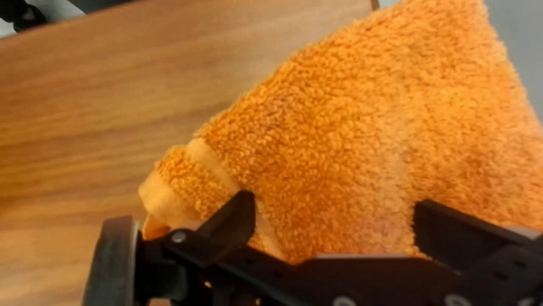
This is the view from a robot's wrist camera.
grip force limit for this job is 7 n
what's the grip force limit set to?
7 n
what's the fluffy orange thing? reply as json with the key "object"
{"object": "towel"}
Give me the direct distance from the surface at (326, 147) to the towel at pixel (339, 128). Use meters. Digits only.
0.010
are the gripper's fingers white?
no, the gripper's fingers are black.
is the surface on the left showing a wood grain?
yes, it has a brown wood grain.
